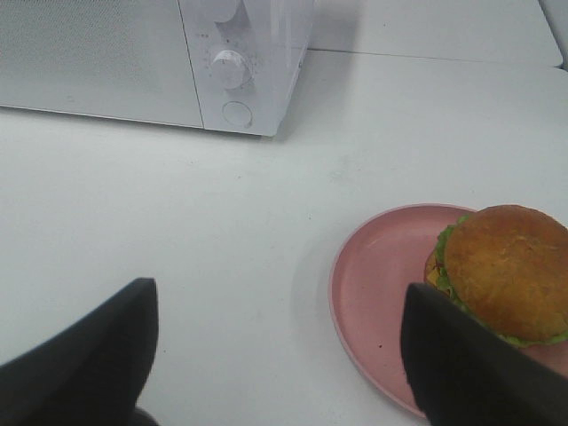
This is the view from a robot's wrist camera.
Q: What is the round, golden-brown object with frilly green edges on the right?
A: It is a burger, with a bun and what looks like lettuce.
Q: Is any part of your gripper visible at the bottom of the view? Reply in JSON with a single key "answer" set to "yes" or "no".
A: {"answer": "yes"}
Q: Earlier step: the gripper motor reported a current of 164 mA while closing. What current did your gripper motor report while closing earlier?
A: 164 mA
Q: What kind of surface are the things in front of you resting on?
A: A plain white tabletop
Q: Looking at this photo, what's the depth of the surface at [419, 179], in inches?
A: About 19.6 inches.
